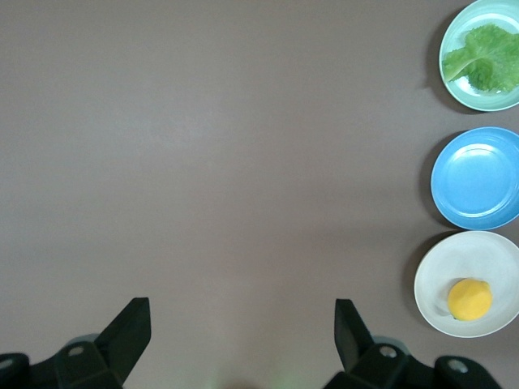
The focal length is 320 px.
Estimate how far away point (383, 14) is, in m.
0.581
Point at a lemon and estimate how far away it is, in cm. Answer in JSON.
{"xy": [469, 299], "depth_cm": 60.0}
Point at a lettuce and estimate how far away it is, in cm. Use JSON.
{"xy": [486, 66], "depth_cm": 56.5}
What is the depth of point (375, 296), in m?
0.661
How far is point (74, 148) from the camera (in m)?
0.636
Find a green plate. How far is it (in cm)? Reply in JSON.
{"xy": [478, 103], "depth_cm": 58.4}
